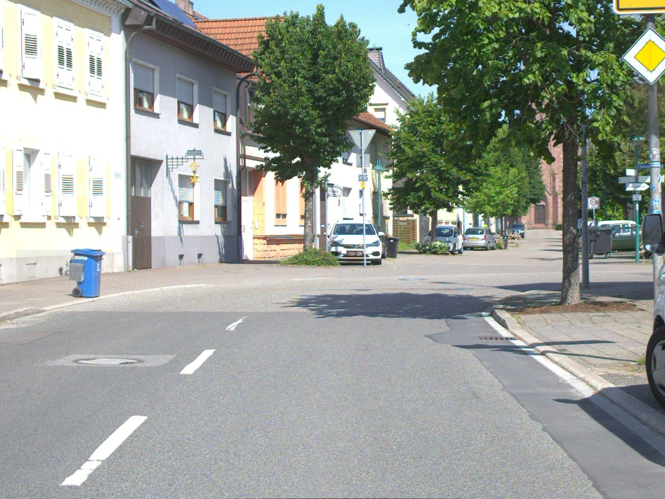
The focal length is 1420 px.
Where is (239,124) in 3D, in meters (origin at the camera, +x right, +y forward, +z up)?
(-3.22, 49.36, 4.30)

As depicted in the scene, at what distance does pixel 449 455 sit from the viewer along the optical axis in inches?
372

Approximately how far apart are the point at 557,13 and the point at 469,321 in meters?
4.98

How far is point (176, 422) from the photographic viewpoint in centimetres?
1091

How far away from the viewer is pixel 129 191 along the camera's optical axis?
38.1 metres

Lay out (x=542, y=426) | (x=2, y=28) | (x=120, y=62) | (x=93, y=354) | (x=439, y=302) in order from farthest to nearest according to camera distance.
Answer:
(x=120, y=62) > (x=2, y=28) > (x=439, y=302) > (x=93, y=354) > (x=542, y=426)

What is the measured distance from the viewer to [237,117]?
4937cm

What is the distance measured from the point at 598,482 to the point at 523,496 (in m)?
0.71

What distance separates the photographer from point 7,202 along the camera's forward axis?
1198 inches

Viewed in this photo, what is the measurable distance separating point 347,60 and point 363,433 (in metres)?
34.9

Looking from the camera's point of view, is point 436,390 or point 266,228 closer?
point 436,390

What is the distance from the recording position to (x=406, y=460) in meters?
9.11

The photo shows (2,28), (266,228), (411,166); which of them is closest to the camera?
(2,28)

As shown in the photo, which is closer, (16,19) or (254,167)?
(16,19)

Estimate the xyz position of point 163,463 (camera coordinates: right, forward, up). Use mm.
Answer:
(-1071, 9045, -1346)

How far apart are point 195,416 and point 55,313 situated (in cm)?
1292

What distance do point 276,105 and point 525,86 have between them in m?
23.9

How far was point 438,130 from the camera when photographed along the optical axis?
7501 centimetres

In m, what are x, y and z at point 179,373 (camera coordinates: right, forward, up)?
(-1.54, 14.41, -1.24)

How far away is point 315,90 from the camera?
43.8 meters

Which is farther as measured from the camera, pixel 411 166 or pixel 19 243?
pixel 411 166

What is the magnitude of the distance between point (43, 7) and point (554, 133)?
1582 centimetres

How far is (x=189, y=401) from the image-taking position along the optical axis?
1217 centimetres
